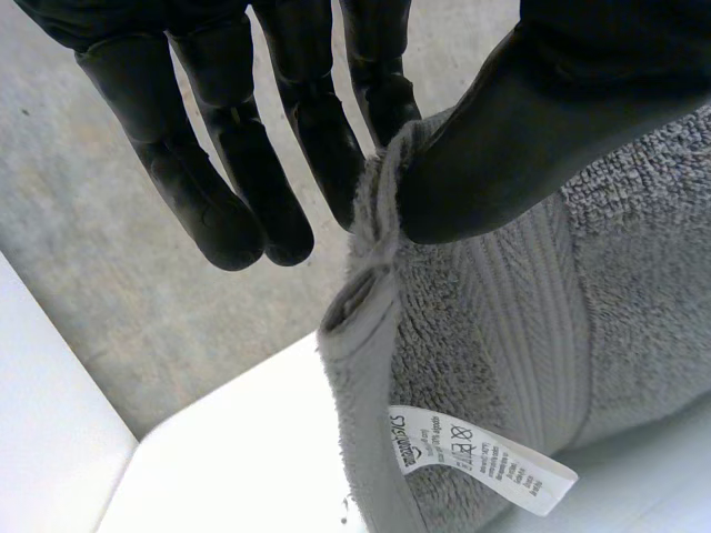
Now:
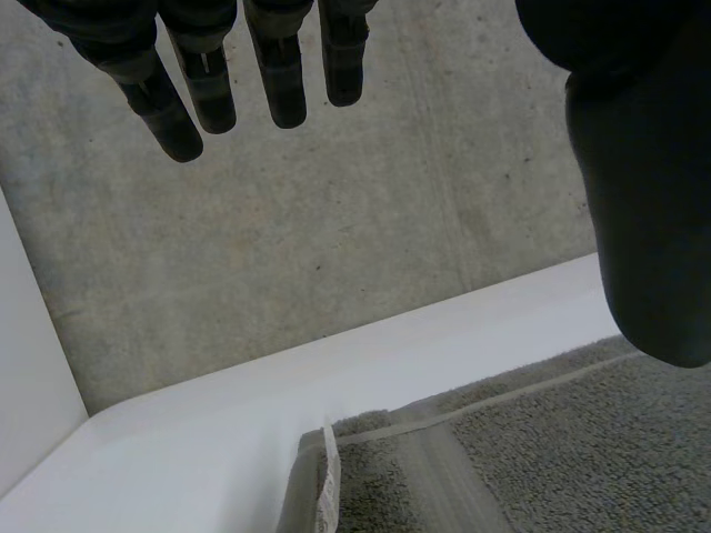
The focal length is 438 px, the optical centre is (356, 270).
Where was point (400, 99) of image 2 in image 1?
out of view
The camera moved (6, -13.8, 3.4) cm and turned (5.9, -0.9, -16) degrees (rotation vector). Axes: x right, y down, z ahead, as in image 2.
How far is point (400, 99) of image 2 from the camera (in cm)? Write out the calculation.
Match in image 1: out of view, so can't triangulate
Depth ≈ 66.7 cm
